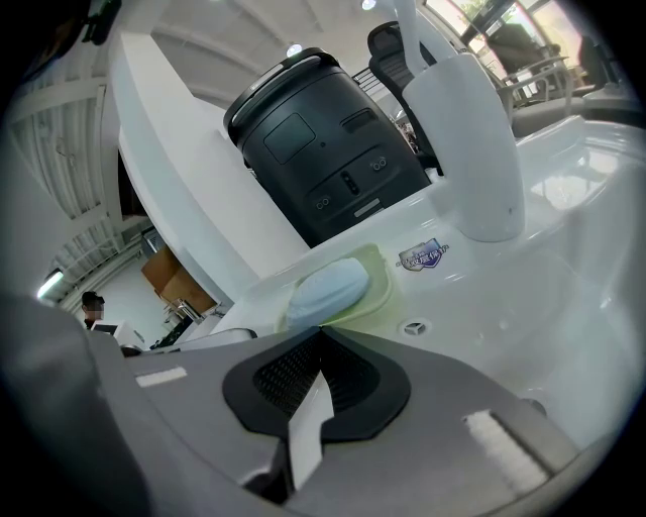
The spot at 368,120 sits 0.39 m from the camera.
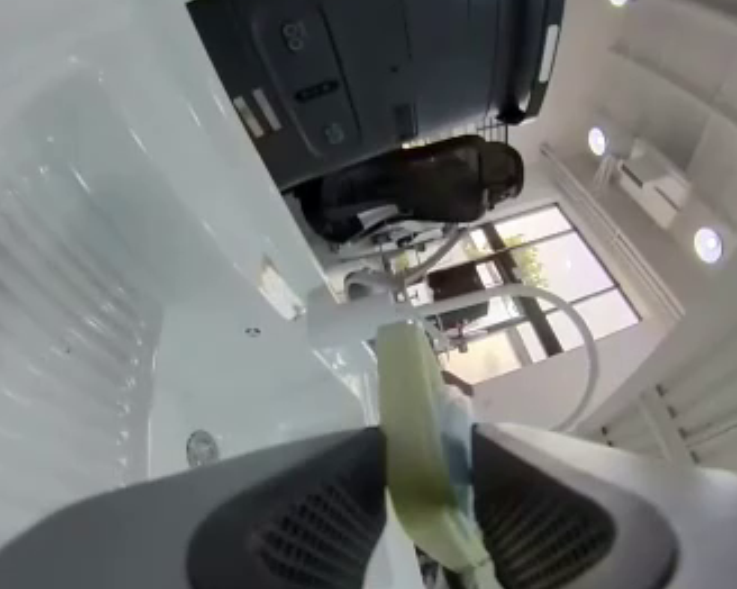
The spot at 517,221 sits 5.98 m from the camera.
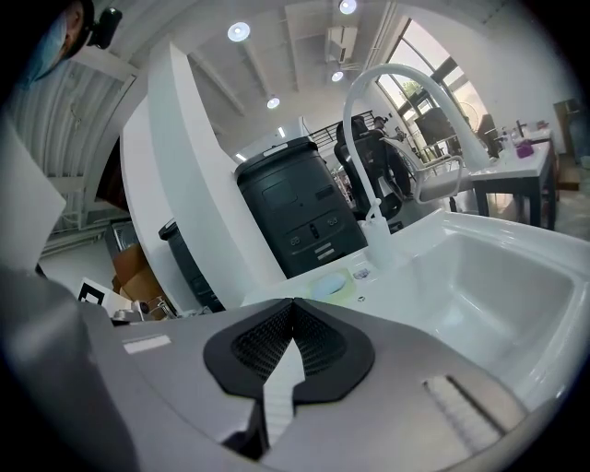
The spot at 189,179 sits 0.40 m from the camera.
